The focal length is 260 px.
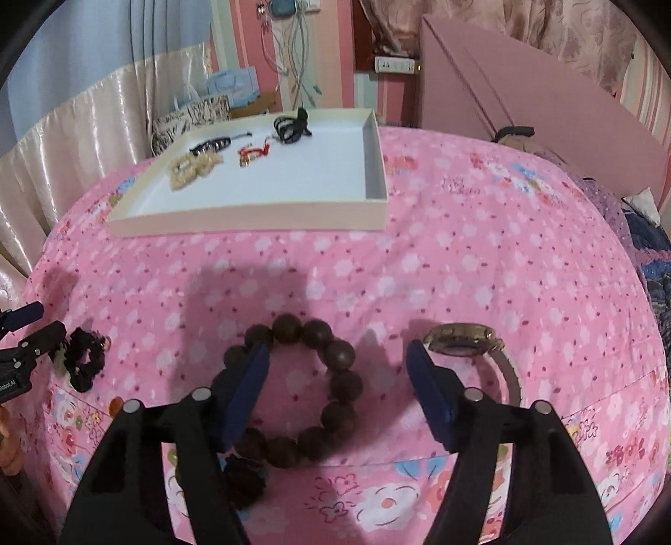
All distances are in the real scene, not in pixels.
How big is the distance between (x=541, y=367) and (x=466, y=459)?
0.479ft

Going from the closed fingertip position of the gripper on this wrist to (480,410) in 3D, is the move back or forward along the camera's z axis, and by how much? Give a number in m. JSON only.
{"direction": "back", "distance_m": 0.066}

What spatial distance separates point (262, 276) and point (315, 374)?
0.088 meters

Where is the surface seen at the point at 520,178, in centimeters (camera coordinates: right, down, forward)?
(25.0, -13.2, 26.6)

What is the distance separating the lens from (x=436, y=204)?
235 millimetres

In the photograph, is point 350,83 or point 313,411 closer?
point 313,411

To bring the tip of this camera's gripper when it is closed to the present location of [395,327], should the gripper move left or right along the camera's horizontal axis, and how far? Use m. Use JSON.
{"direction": "right", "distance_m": 0.038}

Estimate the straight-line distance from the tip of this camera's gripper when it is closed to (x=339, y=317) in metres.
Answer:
0.046

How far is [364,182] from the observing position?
265 mm

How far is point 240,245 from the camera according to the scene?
22.0 centimetres

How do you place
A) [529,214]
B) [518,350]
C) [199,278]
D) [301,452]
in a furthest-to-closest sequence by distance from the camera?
[529,214] → [199,278] → [518,350] → [301,452]

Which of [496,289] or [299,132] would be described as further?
[299,132]

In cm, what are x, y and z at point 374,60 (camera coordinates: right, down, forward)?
(13.6, -75.9, 67.3)

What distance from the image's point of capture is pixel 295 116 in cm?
33.7

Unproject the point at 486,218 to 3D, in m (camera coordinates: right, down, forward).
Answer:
(0.148, -0.057, 0.220)

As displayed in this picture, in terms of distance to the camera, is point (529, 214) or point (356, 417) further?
point (529, 214)

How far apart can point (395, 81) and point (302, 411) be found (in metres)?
1.048

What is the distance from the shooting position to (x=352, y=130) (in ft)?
1.157

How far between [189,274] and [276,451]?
0.535 ft

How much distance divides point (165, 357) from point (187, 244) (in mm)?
118

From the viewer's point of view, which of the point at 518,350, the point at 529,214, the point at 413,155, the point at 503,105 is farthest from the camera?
the point at 503,105

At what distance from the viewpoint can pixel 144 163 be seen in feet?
1.225

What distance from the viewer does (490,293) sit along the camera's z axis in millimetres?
174

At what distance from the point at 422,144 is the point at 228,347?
33.8 cm

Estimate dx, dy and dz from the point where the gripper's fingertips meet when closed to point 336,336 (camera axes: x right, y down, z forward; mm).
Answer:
(-1, 3, 36)

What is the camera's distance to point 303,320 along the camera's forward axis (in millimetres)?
174

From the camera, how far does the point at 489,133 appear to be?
728 millimetres
